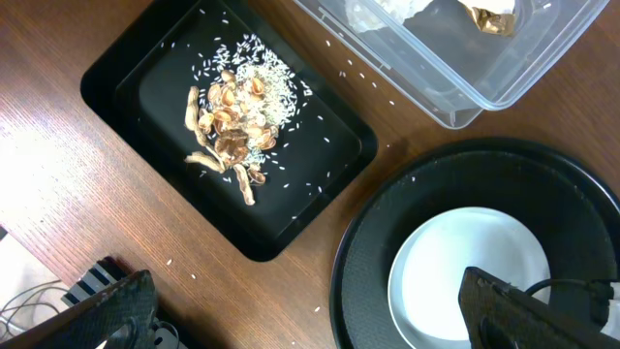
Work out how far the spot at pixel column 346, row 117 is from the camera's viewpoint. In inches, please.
13.9 in
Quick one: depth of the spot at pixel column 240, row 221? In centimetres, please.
36.7 cm
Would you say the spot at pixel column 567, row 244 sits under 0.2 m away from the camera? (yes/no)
No
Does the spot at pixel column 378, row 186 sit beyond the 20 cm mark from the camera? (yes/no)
Yes
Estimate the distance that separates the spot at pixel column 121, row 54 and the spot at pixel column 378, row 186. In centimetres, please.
31.3 cm
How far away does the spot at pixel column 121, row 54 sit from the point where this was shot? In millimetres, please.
327 mm
